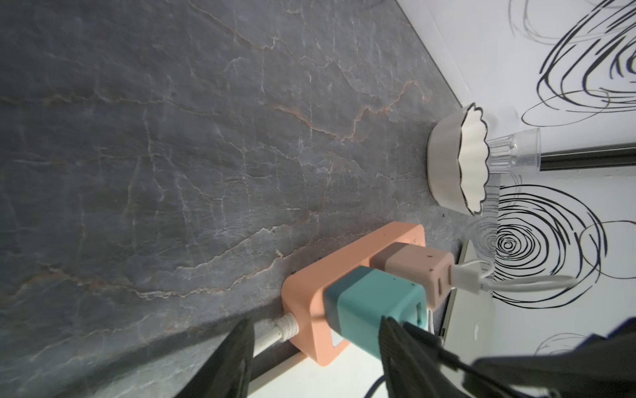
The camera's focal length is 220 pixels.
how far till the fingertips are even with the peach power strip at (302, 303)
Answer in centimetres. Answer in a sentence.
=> That'd be 3.2 centimetres.
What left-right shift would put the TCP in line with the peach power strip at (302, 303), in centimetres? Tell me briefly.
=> From here, 0.8 centimetres left.
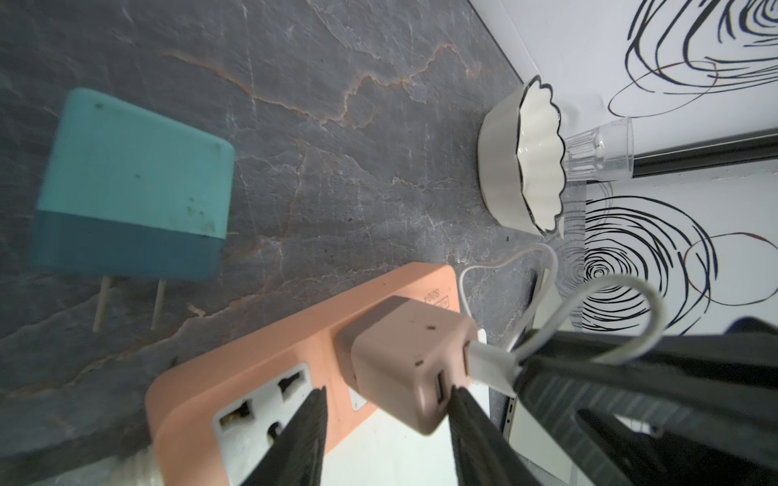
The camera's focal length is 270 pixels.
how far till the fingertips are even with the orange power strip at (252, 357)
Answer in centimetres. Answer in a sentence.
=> That'd be 0.9 centimetres.
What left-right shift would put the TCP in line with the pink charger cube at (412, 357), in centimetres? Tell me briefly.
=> From here, 0.9 centimetres right.
